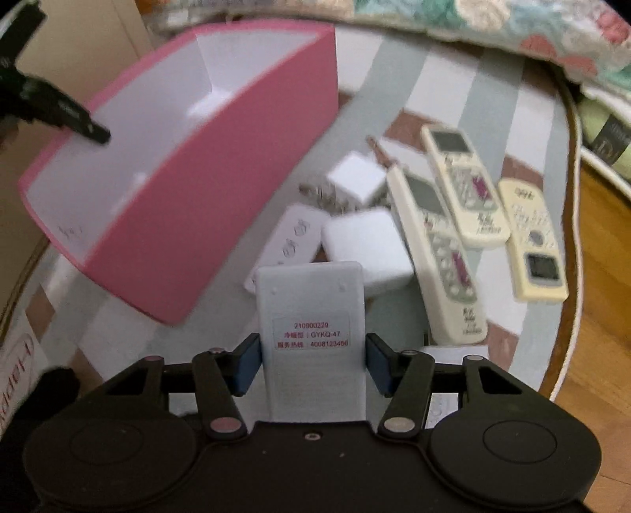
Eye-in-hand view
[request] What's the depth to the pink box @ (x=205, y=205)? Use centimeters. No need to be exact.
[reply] 18cm
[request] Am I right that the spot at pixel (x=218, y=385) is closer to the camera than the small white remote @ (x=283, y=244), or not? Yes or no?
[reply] Yes
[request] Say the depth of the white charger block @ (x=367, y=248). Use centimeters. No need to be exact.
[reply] 20cm
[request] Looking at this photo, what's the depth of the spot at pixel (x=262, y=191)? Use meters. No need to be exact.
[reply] 0.24m
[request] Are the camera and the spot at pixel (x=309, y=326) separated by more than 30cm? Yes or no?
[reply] No
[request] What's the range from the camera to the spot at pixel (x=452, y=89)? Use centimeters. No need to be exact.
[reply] 29cm
